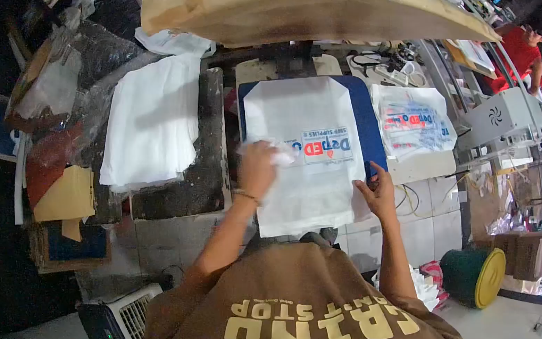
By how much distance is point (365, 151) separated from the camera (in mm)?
541

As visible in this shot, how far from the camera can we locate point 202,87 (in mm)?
735

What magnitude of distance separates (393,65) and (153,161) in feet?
3.016

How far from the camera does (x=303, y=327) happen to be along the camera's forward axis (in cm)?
19.9

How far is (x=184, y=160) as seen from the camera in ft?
1.848

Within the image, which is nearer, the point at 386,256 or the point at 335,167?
the point at 386,256

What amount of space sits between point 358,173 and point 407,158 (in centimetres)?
29.0

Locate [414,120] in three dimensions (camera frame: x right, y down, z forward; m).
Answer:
(0.527, -0.190, 0.644)

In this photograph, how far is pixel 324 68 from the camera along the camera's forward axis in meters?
0.719

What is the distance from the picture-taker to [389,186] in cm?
45.8

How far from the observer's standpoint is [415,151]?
2.108ft

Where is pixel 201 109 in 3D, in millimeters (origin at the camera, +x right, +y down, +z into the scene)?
(-248, -214, 716)

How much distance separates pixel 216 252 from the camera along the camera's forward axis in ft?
1.273

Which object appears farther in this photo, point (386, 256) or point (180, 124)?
point (180, 124)

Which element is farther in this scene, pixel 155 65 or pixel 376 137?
pixel 155 65

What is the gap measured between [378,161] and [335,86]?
9.47 inches

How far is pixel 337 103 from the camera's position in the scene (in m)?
0.547

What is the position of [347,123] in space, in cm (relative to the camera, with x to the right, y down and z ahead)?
(20.2, -12.4, 53.8)

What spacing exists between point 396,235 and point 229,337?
1.321 feet

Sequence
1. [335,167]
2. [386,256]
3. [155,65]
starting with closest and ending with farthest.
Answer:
[386,256], [335,167], [155,65]

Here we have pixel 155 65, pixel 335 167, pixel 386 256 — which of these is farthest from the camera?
pixel 155 65

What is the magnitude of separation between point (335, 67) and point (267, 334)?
2.697 feet

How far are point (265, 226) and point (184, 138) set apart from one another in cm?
32.7
